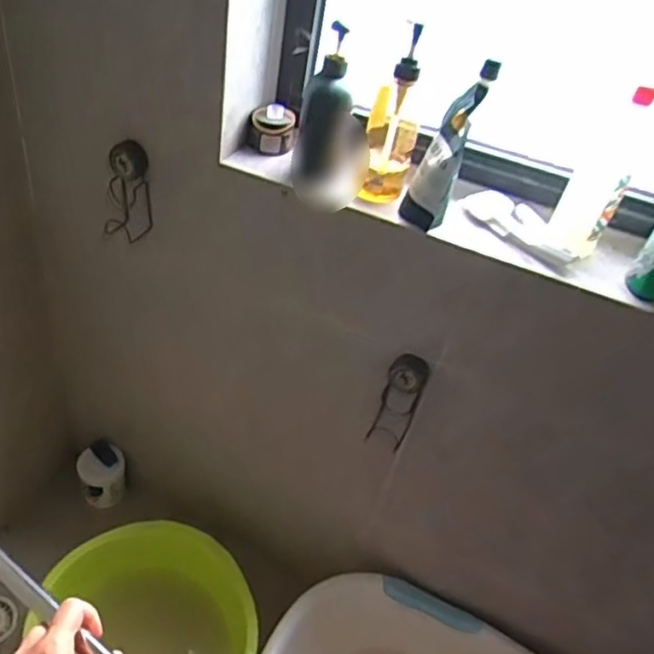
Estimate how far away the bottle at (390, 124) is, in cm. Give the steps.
Endpoints: (413, 22), (392, 201)
Actual size ≈ 24.6 cm
Size in the image = √((413 - 392)² + (201 - 22)²) = 180 px
Focal length ≈ 630 px
Depth = focal length × actual size / size in the image = 630 × 24.6 / 180 = 86.1 cm
